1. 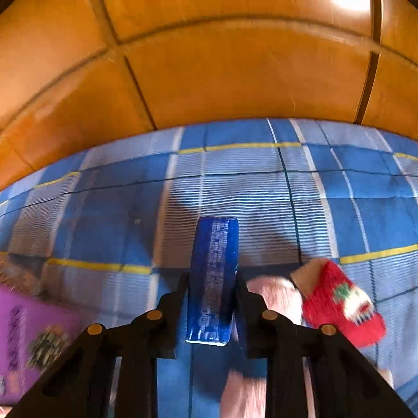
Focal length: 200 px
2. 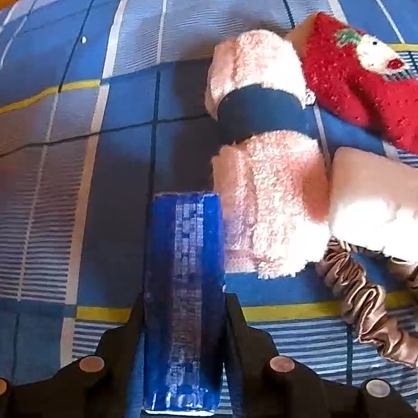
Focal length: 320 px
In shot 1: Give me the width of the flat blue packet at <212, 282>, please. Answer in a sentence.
Edge to edge, the flat blue packet at <212, 282> spans 2.5 centimetres.

